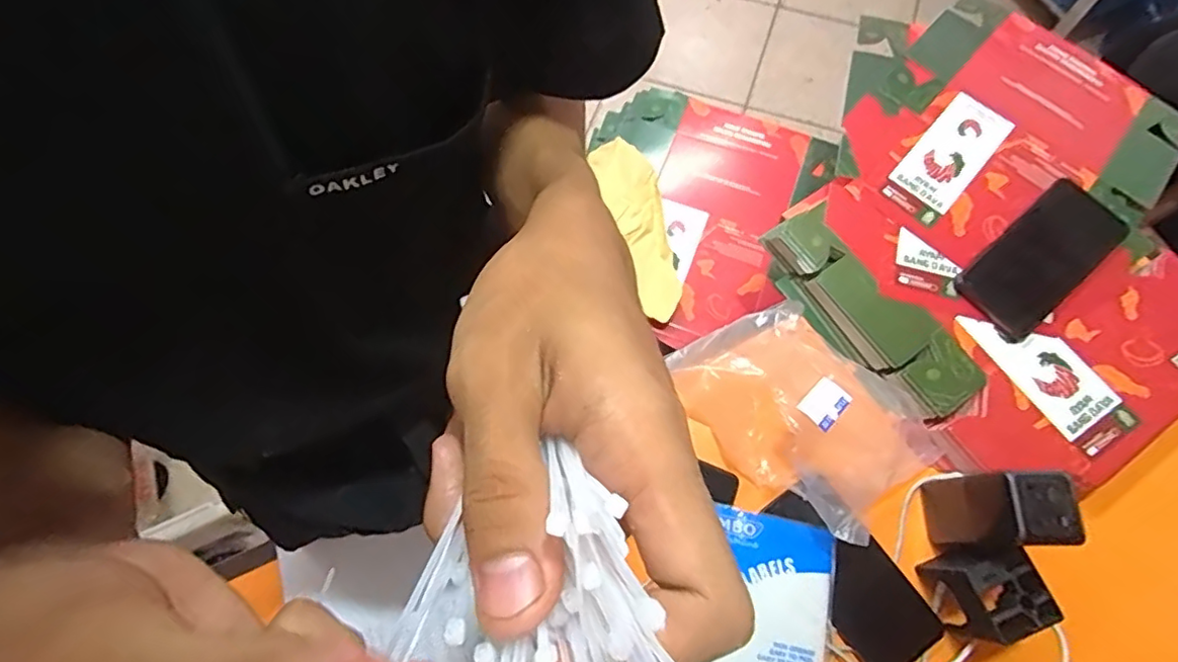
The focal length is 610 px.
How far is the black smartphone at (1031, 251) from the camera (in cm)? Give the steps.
Edge pixels: (1098, 201), (983, 315)
Physical size across the view ≈ 15.8 cm
Size in the image = √((1098 - 983)² + (315 - 201)²) = 162 px
Depth = focal length · physical size / size in the image = 610 · 15.8 / 162 = 59.5 cm
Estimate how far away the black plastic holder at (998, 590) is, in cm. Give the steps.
Edge pixels: (964, 550), (1011, 645)
Physical size across the view ≈ 8.7 cm
Size in the image = √((1011 - 964)² + (645 - 550)²) = 106 px
Depth = focal length · physical size / size in the image = 610 · 8.7 / 106 = 50.1 cm
